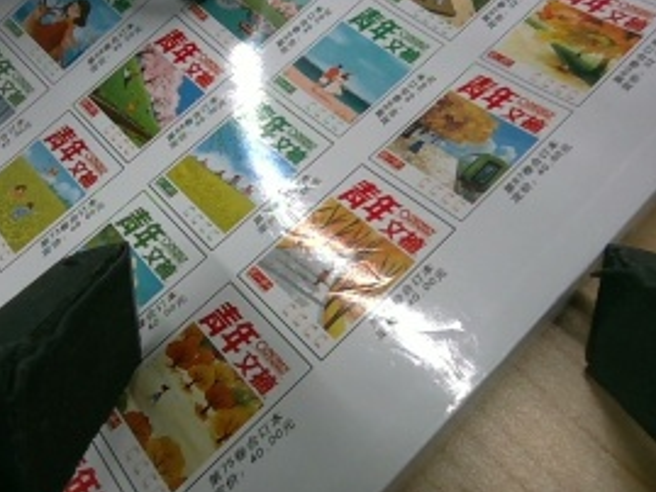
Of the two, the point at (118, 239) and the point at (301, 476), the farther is the point at (118, 239).
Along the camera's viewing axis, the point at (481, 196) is 3.8 inches out.
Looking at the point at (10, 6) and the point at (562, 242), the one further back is the point at (10, 6).
